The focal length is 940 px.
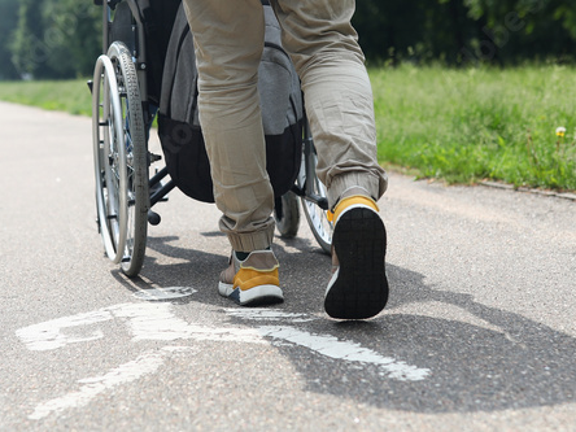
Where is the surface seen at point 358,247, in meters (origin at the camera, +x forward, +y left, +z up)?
(2.42, -0.18, -0.08)

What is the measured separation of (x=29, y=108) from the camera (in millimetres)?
26231

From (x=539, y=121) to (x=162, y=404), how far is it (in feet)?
19.1

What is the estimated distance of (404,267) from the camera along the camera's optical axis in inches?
145

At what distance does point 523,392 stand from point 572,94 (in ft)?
20.9

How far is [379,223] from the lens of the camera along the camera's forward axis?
2.42 meters

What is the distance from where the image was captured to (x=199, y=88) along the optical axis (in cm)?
290

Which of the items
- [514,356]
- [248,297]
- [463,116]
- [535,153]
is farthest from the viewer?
[463,116]

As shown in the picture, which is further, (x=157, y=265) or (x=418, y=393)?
(x=157, y=265)

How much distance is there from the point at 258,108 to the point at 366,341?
2.68ft

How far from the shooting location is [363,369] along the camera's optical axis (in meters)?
2.36

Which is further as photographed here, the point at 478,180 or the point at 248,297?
the point at 478,180

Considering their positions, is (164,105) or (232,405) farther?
(164,105)

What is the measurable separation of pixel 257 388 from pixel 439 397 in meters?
0.42

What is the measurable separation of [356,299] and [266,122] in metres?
0.80

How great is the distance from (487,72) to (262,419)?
38.8ft

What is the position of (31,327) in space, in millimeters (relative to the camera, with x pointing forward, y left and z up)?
(2926, 814, -355)

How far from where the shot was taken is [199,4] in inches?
109

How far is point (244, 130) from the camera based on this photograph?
2.87 metres

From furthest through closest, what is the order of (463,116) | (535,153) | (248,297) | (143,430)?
(463,116)
(535,153)
(248,297)
(143,430)

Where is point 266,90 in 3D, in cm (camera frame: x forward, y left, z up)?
(303, 7, 41)

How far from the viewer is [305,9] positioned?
2.82 metres

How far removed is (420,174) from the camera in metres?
6.72
